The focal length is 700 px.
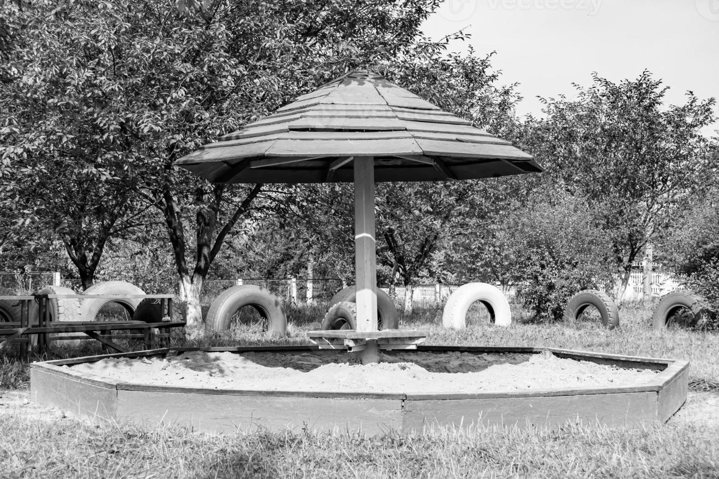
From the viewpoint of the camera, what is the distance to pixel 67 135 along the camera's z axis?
504 inches

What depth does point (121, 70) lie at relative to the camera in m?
13.8

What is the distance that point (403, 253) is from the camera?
79.7ft

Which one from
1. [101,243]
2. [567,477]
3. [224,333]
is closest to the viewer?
[567,477]

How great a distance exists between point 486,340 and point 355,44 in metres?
8.69

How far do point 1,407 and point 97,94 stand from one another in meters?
8.13

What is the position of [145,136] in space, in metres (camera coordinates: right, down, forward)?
(-4.38, -2.11, 14.34)

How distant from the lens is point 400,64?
17156mm

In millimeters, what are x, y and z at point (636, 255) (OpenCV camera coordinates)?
(11806, 678, 29906)

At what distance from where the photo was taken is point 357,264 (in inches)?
271

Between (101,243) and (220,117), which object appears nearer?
(220,117)

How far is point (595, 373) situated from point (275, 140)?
410cm

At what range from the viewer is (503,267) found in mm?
21094

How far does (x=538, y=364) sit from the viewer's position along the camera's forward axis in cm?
783

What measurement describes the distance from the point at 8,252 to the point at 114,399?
20982 millimetres

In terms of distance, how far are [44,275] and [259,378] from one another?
18417 mm

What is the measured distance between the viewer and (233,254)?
41.2 meters

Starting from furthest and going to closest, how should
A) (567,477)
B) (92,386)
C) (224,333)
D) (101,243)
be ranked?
(101,243) > (224,333) > (92,386) > (567,477)

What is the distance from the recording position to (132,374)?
7.29 metres

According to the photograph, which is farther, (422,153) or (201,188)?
(201,188)

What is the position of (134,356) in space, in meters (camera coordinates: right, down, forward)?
(-2.69, 1.39, 8.38)

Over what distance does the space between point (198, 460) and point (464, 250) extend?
64.8ft

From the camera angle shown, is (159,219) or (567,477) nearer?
(567,477)
